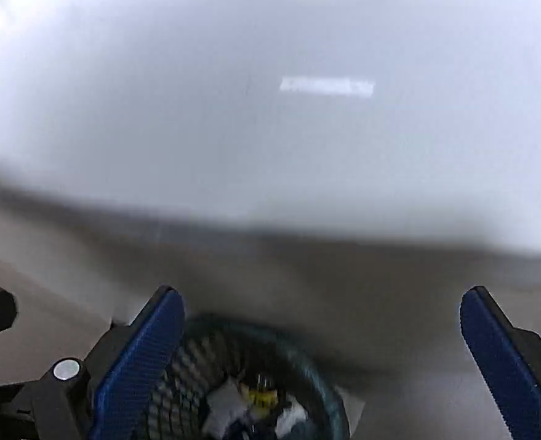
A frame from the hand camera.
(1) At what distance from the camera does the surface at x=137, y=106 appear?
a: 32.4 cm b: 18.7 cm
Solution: b: 18.7 cm
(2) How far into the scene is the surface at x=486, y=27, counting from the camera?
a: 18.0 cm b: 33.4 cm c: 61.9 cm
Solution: a: 18.0 cm
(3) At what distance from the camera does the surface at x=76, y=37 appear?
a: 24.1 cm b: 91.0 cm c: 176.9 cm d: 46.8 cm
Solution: a: 24.1 cm
